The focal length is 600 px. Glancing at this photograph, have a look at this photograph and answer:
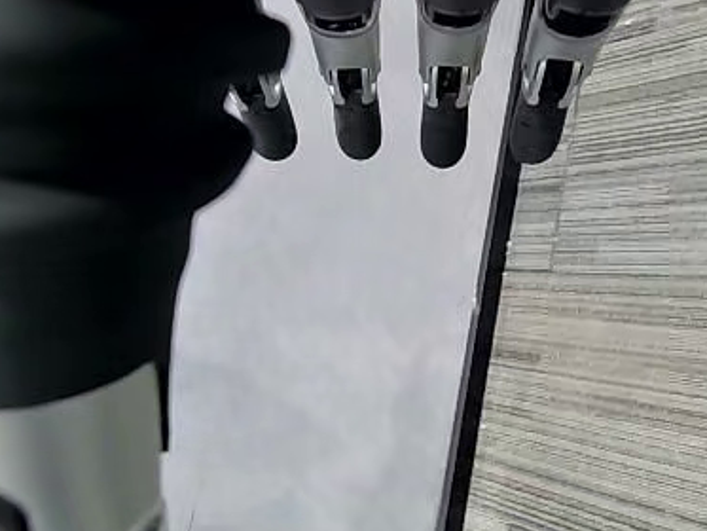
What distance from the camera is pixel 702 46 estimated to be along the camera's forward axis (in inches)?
26.14

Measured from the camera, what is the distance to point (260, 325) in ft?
1.762

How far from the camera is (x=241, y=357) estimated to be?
52.6cm

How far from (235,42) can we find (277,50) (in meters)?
0.016

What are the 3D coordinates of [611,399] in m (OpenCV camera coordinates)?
(0.284, 0.147, 0.637)

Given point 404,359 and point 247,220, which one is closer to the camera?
point 247,220

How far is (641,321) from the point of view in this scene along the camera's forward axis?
0.635 metres

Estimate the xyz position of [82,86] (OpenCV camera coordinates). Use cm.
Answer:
(-2.3, -1.5, 5.4)

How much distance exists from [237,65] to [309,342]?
1.690 feet

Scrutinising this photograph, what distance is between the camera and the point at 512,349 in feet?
2.416

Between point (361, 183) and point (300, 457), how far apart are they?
0.277 meters

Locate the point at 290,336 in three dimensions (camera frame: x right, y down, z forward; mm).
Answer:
(-58, 66, 558)

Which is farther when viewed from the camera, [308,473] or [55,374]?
[308,473]

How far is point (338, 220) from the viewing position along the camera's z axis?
591 millimetres

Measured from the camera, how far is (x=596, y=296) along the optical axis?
0.678 meters

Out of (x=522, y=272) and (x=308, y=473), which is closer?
(x=308, y=473)

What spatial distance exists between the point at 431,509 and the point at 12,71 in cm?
72.5

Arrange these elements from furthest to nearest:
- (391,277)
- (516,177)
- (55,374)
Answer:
(516,177) → (391,277) → (55,374)

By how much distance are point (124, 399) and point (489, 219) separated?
710 millimetres

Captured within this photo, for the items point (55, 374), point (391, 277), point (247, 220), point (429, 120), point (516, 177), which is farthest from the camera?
point (516, 177)

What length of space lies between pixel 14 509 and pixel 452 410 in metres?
0.683

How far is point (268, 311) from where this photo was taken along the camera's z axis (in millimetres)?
541

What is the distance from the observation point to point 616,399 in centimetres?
63.3
